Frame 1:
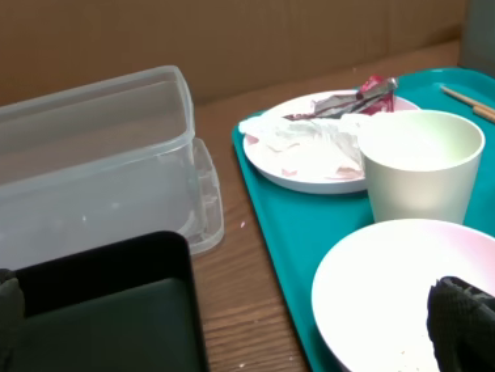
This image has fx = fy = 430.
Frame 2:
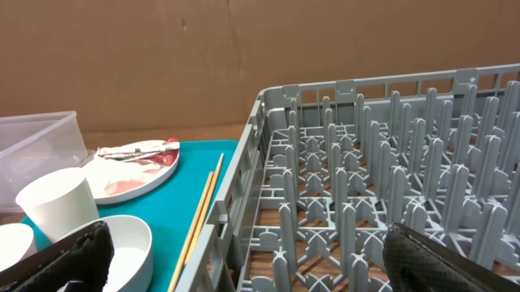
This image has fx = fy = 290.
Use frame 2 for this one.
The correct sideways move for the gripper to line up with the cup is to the left.
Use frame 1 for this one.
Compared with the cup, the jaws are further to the left in the image.
